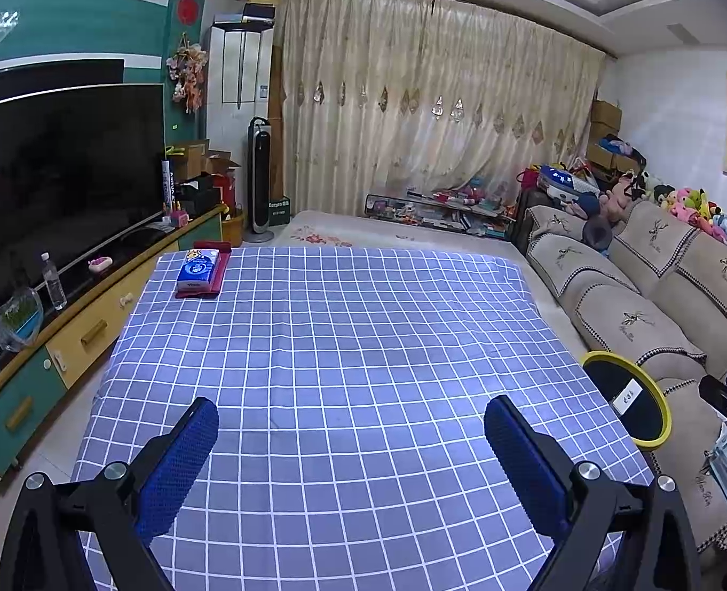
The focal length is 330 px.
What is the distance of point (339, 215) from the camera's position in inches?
105.06

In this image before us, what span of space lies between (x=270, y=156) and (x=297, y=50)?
1036 mm

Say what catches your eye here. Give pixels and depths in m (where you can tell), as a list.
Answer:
- TV (46, 189)
- blue checked tablecloth (339, 344): 0.385 m
- bin (627, 406)
- red cloth (216, 286): 0.455 m

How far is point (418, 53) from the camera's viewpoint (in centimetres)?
220.8

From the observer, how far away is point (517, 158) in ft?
8.43

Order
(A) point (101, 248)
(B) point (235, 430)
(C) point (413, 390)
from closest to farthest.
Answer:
(B) point (235, 430), (C) point (413, 390), (A) point (101, 248)

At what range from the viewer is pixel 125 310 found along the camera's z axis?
1.21 m

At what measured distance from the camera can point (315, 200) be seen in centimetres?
291.7

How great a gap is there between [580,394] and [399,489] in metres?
0.28

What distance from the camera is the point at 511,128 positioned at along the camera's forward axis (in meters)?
2.44

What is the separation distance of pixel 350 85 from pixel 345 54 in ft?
0.99

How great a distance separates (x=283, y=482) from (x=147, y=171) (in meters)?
1.95

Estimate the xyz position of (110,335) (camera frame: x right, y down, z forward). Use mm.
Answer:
(-1105, 162, 1116)

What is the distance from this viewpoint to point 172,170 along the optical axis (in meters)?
1.65

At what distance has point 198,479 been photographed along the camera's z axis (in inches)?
8.28

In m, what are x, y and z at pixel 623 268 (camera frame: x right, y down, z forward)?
(1.723, -0.200, 1.662)

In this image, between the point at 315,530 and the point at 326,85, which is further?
the point at 326,85

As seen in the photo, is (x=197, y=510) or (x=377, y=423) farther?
(x=377, y=423)
